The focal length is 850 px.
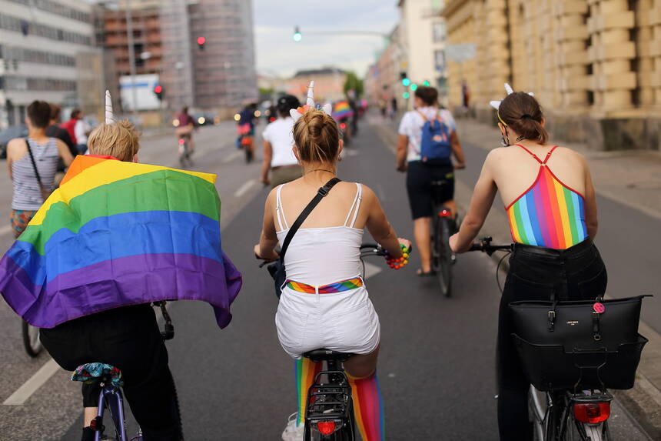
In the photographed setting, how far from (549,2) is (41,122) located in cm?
2370

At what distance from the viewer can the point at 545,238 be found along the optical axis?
3320 millimetres

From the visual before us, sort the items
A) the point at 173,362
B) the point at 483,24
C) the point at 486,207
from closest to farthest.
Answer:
the point at 486,207 → the point at 173,362 → the point at 483,24

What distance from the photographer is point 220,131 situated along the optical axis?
60.9m

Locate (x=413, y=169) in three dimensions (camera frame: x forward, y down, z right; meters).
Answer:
(8.10, -0.48, 0.79)

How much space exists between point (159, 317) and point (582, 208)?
475 centimetres

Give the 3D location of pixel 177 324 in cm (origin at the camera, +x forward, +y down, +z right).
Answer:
(708, 87, -128)

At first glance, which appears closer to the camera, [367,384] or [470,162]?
[367,384]

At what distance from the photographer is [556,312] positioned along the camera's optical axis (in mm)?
3100

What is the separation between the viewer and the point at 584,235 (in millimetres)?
3340

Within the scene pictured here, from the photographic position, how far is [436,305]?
7.40 meters

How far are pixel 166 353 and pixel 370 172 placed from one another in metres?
17.8

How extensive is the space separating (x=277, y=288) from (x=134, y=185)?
96 cm

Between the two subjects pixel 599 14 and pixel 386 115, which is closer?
pixel 599 14

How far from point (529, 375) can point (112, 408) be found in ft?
5.27

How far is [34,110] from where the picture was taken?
6.35 m

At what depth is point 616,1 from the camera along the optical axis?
2100 cm

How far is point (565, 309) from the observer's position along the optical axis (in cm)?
310

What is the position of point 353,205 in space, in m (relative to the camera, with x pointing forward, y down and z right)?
(3.31, -0.06, 0.09)

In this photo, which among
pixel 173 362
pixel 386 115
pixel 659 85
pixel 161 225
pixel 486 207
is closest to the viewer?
pixel 161 225

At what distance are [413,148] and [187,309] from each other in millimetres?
2590

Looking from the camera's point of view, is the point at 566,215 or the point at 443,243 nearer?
the point at 566,215

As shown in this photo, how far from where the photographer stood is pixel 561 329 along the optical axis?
3094 millimetres
